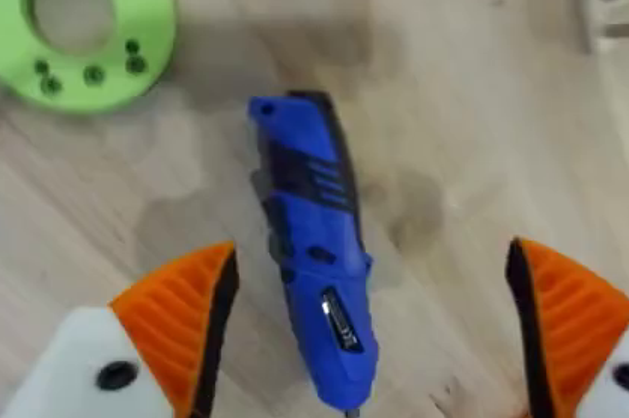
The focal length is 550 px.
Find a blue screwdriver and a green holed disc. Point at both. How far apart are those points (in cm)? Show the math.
Blue screwdriver: pixel (309, 193), depth ≈ 28.6 cm
Green holed disc: pixel (77, 83), depth ≈ 26.0 cm
Offset across the image ≈ 11.9 cm
Depth offset = 28.6 - 26.0 = 2.6 cm
Distance = sqrt(offset across the image^2 + depth offset^2) = sqrt(11.9^2 + 2.6^2) = 12.2 cm
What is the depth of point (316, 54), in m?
0.313
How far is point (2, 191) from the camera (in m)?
0.283
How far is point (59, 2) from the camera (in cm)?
26.0
